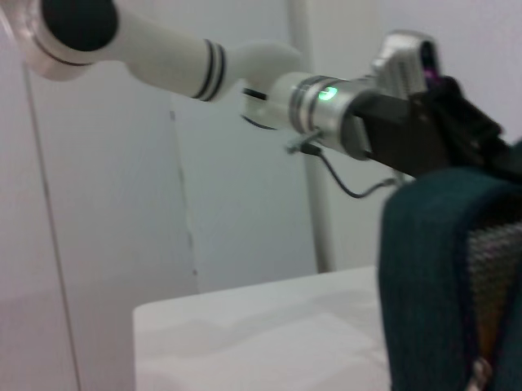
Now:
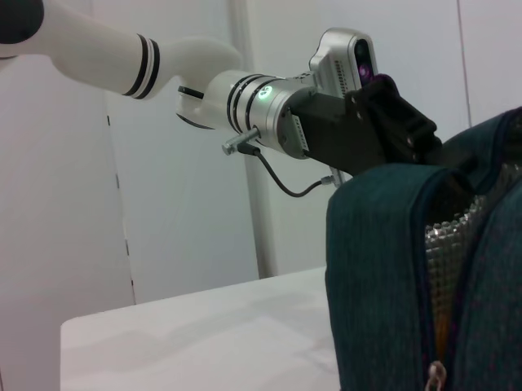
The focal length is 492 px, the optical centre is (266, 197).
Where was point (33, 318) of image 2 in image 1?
[104, 304]
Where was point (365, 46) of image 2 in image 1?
[430, 48]
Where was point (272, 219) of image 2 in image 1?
[331, 215]
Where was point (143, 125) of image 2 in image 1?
[206, 122]
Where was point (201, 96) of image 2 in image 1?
[264, 98]
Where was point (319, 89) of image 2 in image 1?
[382, 90]
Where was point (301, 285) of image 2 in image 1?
[360, 283]
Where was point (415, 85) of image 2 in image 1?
[483, 80]
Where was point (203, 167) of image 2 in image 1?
[263, 162]
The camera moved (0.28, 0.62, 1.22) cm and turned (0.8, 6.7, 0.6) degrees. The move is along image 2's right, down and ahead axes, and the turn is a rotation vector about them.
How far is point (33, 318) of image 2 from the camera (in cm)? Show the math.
Same point in image 1: (104, 304)
Lens distortion: small
Corrected for the turn = (104, 304) rotated by (-0.8, -6.7, -0.6) degrees = (38, 319)
Parallax in x = 38 - 33 = 5 px, too small to triangulate
Depth ~ 130.0 cm
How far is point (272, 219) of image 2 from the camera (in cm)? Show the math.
Same point in image 1: (331, 215)
Lens distortion: small
Corrected for the turn = (331, 215) rotated by (-0.8, -6.7, -0.6) degrees = (273, 221)
Parallax in y = 221 - 219 = 2 px, too small to triangulate
Depth ~ 134.7 cm
